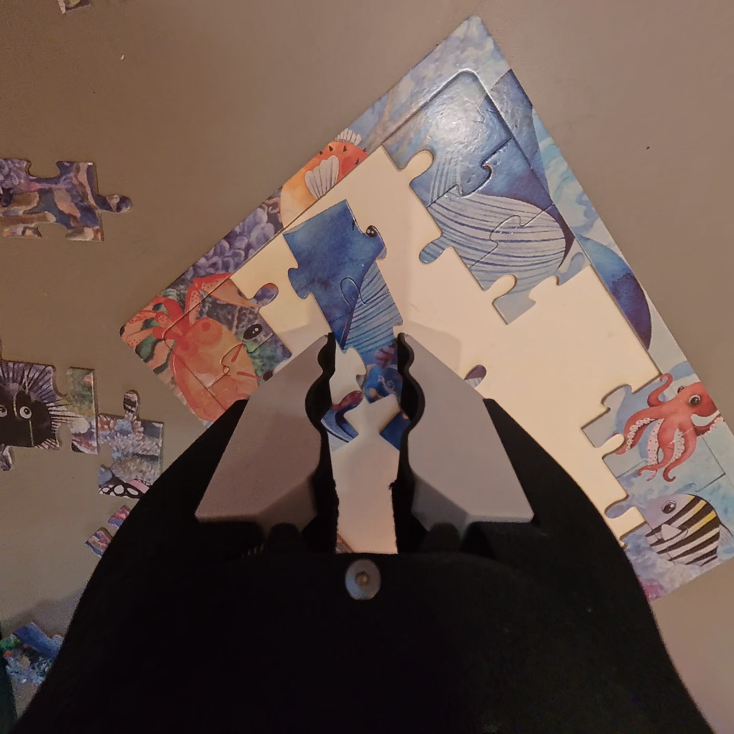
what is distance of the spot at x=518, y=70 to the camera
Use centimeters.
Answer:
around 13.3 centimetres
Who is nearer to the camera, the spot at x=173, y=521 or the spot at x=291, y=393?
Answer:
the spot at x=173, y=521
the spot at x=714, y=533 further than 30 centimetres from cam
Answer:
no
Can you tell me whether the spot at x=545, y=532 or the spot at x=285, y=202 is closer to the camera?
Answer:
the spot at x=545, y=532
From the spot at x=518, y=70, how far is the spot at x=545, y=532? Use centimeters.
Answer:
around 17.9 centimetres
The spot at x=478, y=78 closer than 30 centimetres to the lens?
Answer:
yes
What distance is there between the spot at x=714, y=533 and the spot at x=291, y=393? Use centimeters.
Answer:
around 24.6 centimetres
